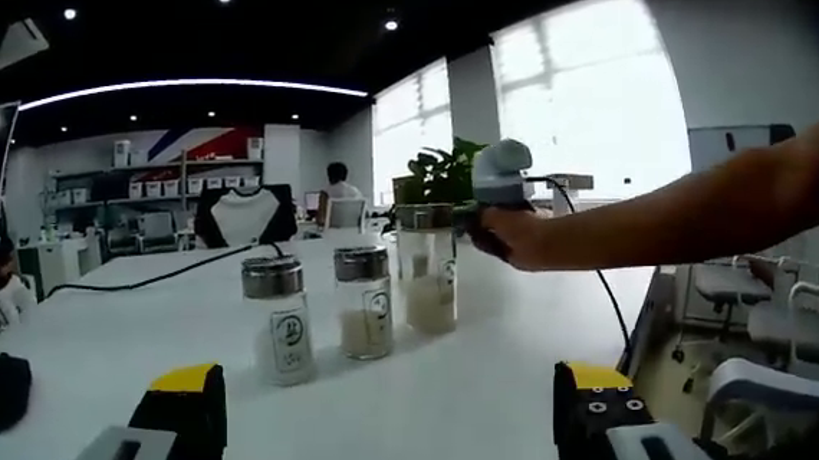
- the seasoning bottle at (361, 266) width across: 4.1 cm
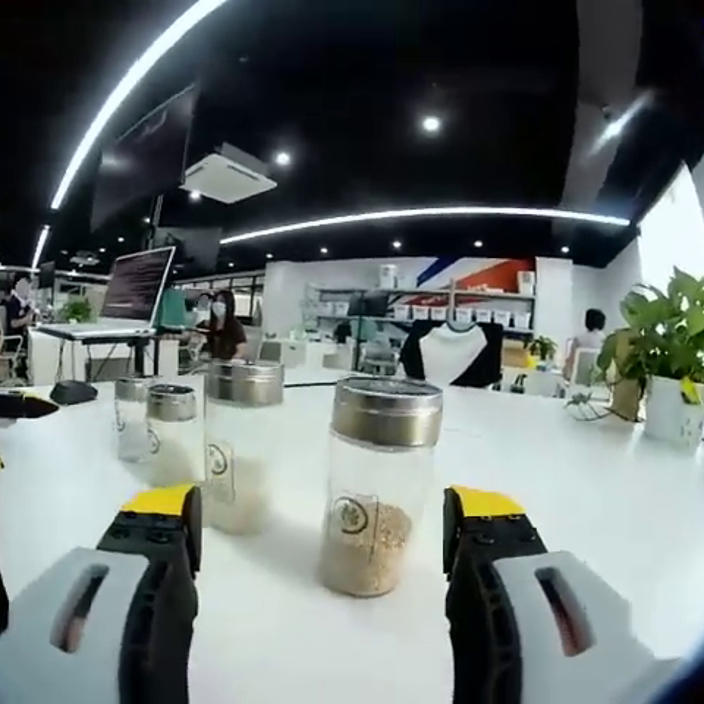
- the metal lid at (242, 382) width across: 2.7 cm
